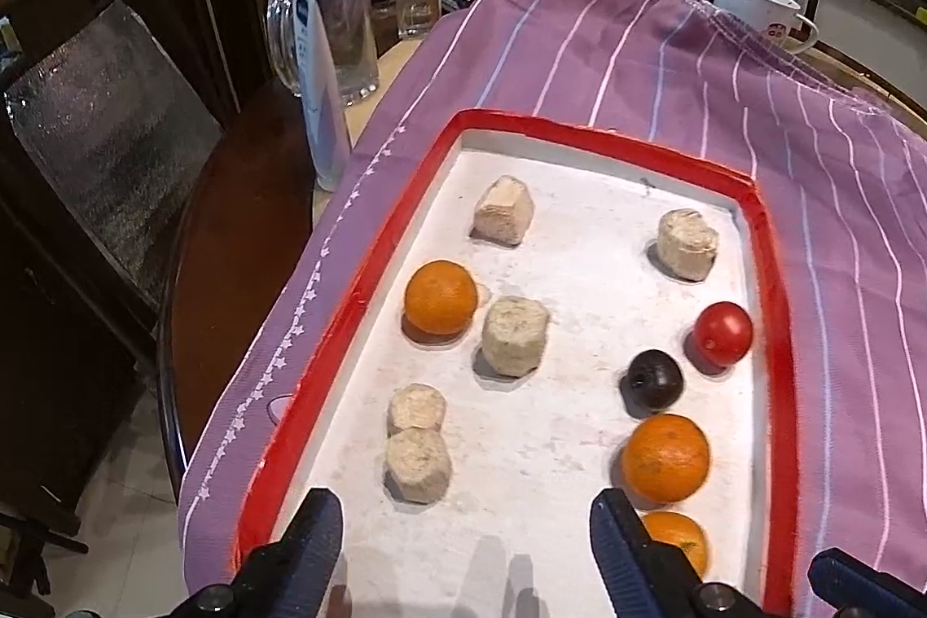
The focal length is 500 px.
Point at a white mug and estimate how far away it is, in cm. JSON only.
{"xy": [770, 10], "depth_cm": 35.6}
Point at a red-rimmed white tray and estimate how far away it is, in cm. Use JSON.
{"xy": [480, 588], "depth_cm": 17.7}
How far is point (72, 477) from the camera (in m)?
0.90
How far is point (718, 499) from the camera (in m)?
0.19
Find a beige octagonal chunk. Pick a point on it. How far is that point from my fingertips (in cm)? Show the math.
Where the fingertips would meet: pixel (466, 496), depth ~ 13.1 cm
Beige octagonal chunk: pixel (417, 459), depth ~ 17.8 cm
Forward = object depth - fingertip depth = 17.8 - 13.1 = 4.7 cm
Right of the fingertips ~ -1.8 cm
Down from the fingertips ~ -0.1 cm
Total distance = sqrt(forward**2 + right**2 + down**2) = sqrt(4.7**2 + (-1.8)**2 + (-0.1)**2) = 5.0 cm
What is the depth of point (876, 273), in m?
0.27
